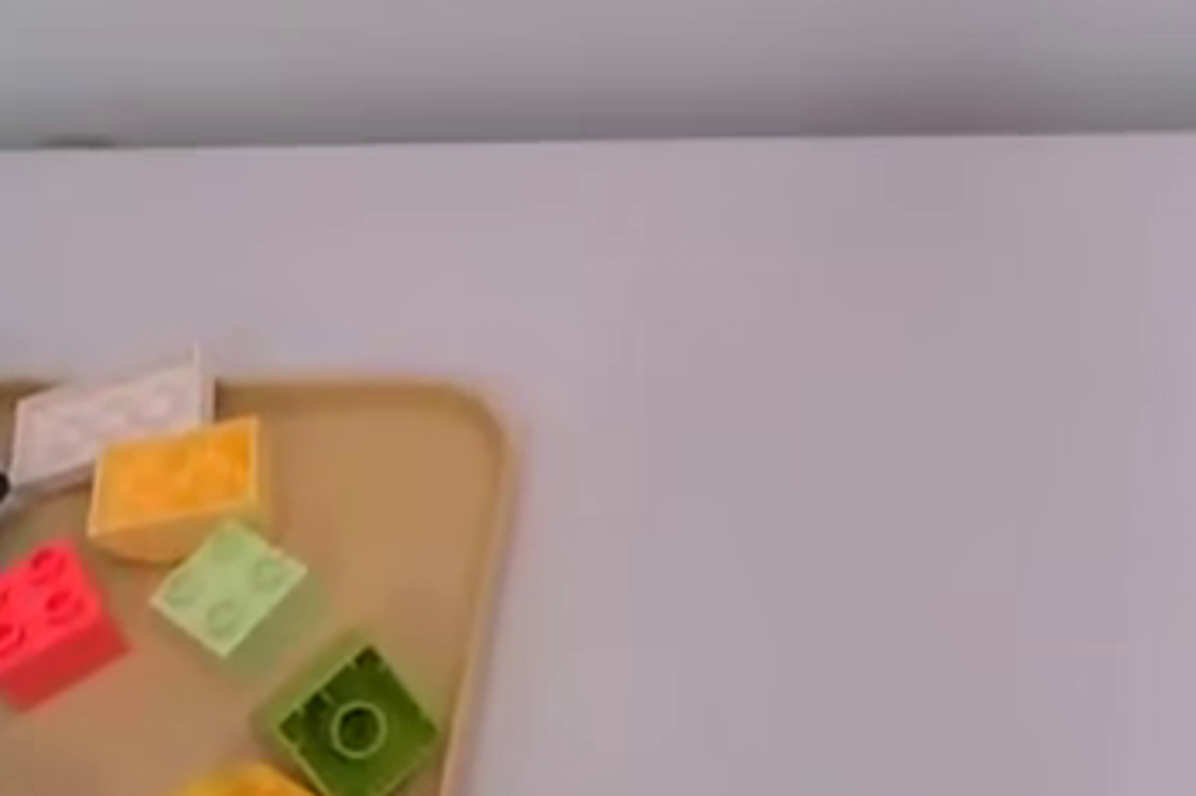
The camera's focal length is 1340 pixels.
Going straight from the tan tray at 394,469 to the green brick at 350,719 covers 8.8 cm.
